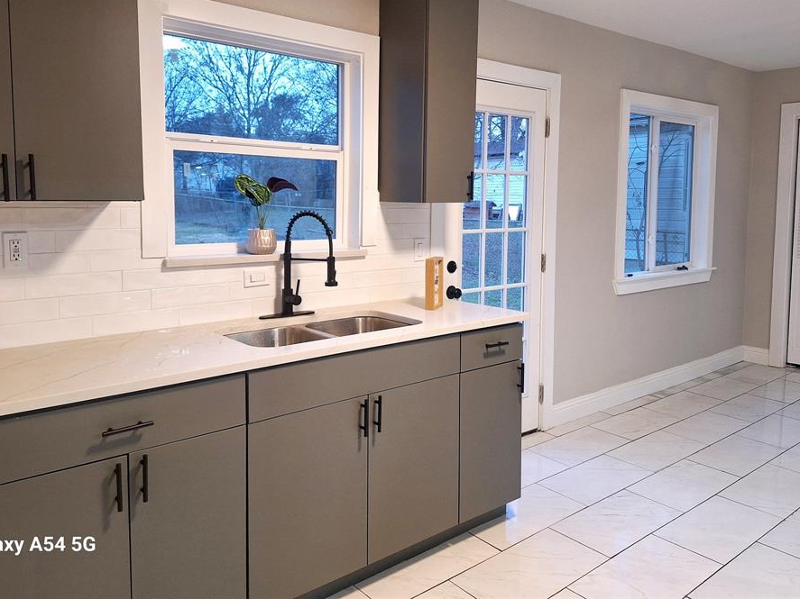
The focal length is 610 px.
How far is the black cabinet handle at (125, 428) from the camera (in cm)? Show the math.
Edges: (101, 434), (154, 421)
True size ≈ 14.6 cm
Size in the image = √((154 − 101)² + (434 − 421)²) = 55 px
Distance from the camera = focal length × true size / size in the image = 610 × 14.6 / 55 = 161.9 cm
